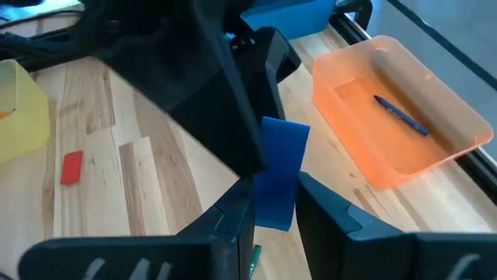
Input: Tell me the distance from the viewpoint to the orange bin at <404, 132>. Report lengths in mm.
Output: Approximately 345 millimeters.
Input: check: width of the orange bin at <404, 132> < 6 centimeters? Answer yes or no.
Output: No.
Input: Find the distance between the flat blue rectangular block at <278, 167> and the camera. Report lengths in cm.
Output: Approximately 9.8 centimeters.
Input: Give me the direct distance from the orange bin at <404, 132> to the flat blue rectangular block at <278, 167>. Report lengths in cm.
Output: Approximately 31.8 centimeters.
